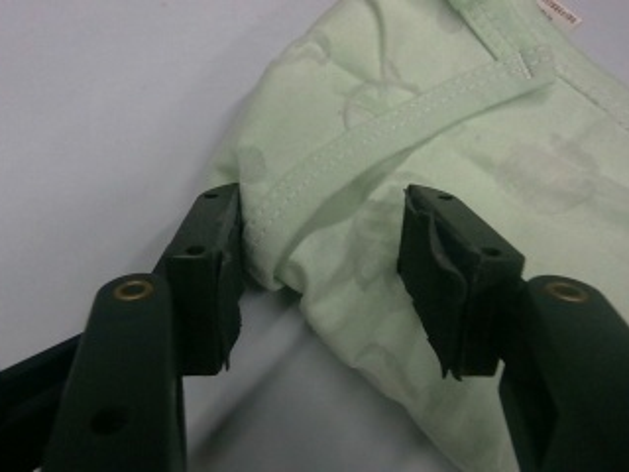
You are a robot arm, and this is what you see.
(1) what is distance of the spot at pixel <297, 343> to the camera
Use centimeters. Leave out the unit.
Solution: 10.4
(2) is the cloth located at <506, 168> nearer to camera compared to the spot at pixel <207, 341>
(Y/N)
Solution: N.
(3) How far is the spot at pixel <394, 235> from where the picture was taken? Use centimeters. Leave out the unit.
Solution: 9.4
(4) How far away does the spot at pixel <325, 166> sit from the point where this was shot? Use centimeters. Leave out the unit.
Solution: 9.3
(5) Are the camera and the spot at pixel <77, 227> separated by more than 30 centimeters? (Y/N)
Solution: N.
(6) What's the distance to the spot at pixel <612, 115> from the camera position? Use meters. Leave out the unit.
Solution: 0.110
